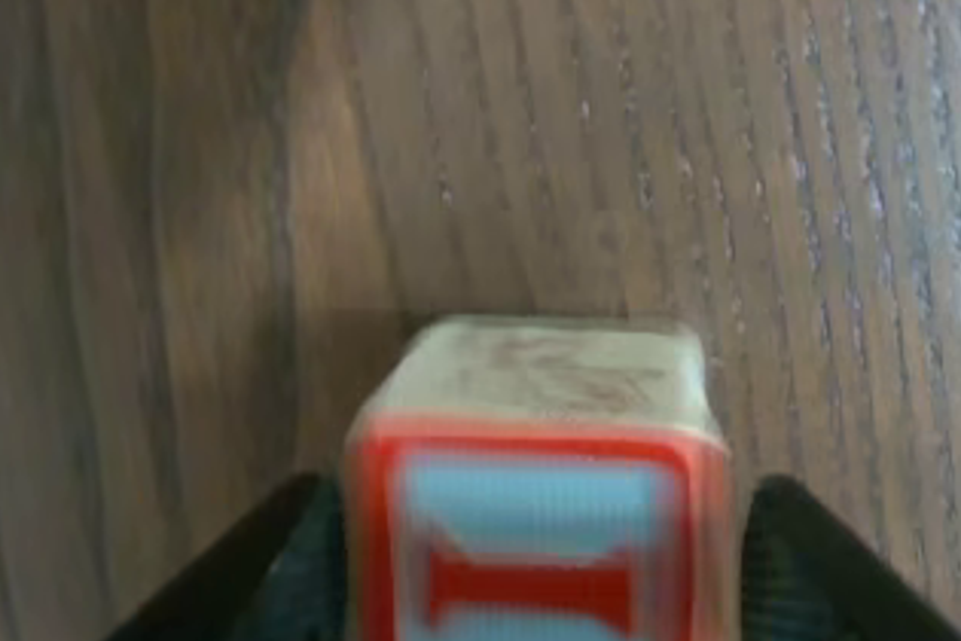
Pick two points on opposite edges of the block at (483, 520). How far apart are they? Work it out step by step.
Physical size ≈ 3.2 cm
Edge pixels: (349, 520), (730, 520)
Size in the image = 730 − 349 = 381 px
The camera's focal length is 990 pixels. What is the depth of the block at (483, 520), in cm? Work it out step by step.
Depth = focal length × physical size ÷ size in the image = 990 × 3.2 ÷ 381 = 8.3 cm
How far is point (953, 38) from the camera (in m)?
0.10
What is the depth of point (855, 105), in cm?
10.3
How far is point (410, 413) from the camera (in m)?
0.08
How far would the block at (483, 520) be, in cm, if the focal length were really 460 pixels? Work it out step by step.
Depth = focal length × physical size ÷ size in the image = 460 × 3.2 ÷ 381 = 3.9 cm
